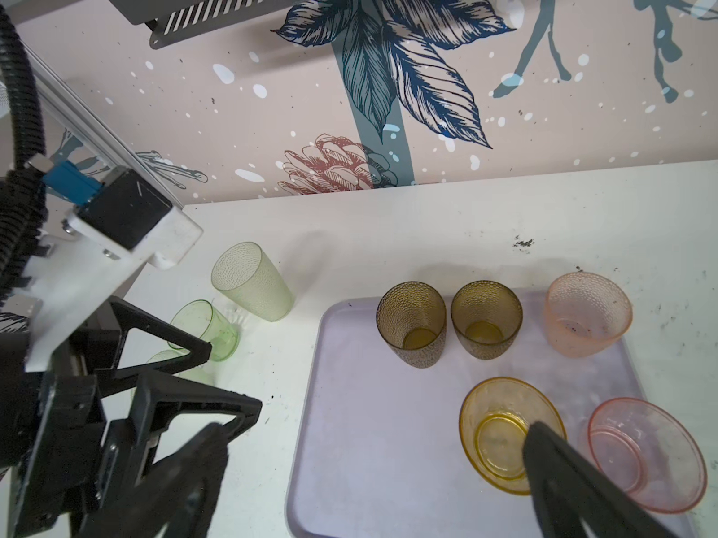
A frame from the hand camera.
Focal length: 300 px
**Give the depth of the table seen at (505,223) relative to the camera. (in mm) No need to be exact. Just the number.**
468

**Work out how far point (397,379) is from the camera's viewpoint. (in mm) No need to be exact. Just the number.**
391

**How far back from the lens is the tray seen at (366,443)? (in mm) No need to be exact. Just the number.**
364

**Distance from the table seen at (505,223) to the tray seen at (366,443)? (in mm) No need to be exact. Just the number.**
360

